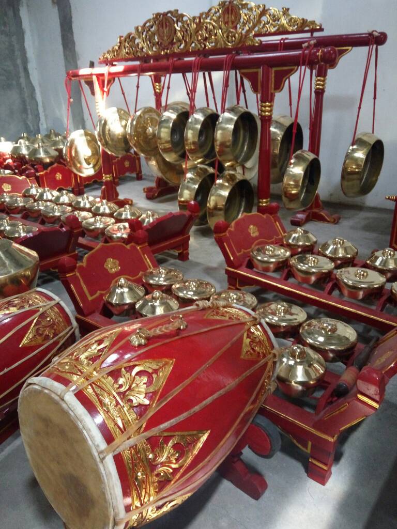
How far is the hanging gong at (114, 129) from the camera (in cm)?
280.1
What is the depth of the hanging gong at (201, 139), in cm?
248.7
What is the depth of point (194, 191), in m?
2.701
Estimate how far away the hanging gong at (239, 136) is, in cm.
249.4
